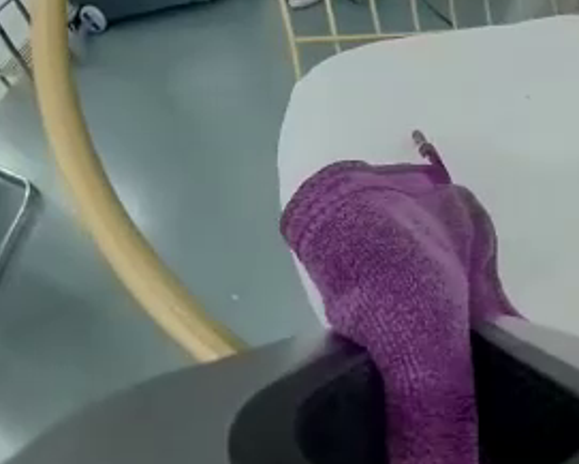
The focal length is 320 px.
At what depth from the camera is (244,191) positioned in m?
0.781

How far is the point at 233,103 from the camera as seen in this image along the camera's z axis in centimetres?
90.5

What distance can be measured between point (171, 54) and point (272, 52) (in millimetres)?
378

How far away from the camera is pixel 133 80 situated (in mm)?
1070

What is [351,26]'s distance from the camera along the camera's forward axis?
0.960 meters

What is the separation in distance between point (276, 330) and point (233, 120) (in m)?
0.541

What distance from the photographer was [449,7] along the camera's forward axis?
90.0 cm

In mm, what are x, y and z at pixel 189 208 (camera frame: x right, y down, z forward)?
(-233, -49, 804)

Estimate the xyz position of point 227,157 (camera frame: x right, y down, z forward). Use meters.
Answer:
(-0.158, -0.179, 0.833)

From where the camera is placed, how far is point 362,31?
0.936 meters

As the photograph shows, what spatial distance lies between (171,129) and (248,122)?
9.04 inches

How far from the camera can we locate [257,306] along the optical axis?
67.1cm

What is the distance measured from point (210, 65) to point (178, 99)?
0.511 ft

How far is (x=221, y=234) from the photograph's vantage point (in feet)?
2.476

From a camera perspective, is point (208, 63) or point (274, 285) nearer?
point (274, 285)

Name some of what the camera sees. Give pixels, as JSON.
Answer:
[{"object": "cloth", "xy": [407, 308]}]
